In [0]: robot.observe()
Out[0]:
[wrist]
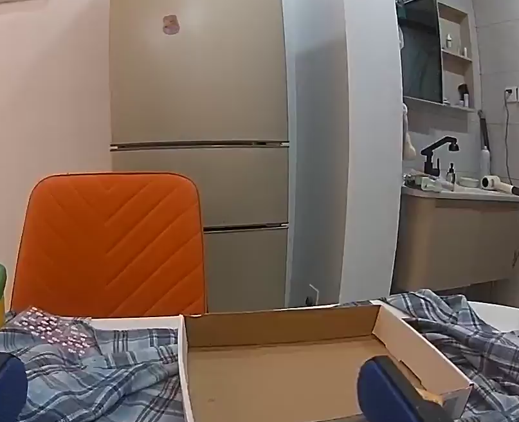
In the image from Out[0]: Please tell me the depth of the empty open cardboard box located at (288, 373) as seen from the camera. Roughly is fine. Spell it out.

Thirty-seven centimetres

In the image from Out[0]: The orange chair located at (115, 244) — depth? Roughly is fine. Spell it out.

Sixty-seven centimetres

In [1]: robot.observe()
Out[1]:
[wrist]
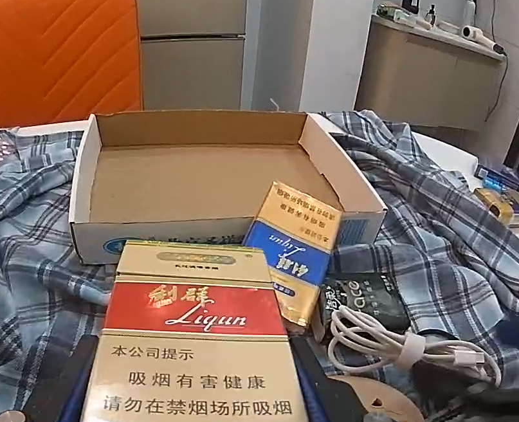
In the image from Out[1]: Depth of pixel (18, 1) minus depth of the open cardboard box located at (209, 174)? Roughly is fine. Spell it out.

Fifteen centimetres

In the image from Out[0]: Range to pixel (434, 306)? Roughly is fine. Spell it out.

Fifty-two centimetres

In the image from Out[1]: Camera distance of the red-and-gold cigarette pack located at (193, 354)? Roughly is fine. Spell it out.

Ten centimetres

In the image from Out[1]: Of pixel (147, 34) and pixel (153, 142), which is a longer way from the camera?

Pixel (147, 34)

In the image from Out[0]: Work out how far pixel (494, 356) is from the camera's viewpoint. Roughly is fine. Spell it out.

Thirty-five centimetres

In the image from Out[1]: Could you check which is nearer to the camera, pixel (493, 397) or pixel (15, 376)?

Pixel (493, 397)

